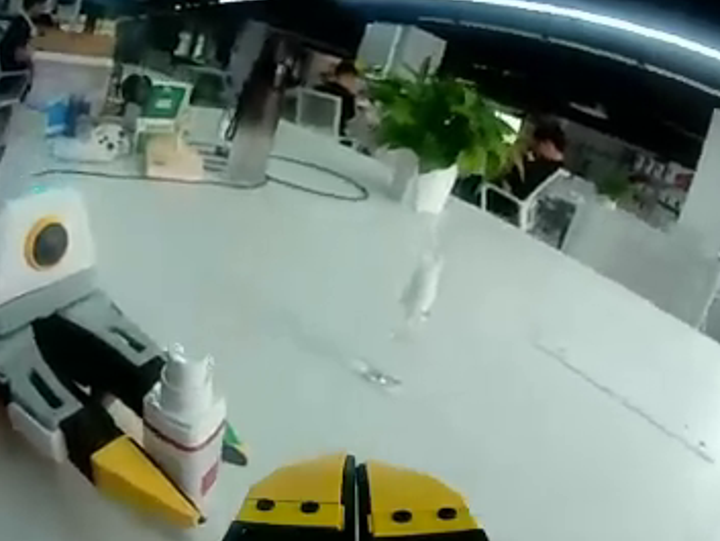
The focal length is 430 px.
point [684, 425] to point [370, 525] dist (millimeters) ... 534
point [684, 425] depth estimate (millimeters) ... 403
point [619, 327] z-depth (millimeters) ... 661
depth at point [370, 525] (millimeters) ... 77
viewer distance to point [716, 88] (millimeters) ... 3263
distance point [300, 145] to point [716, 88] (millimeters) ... 4792
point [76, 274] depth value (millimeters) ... 196
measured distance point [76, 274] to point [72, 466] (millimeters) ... 107
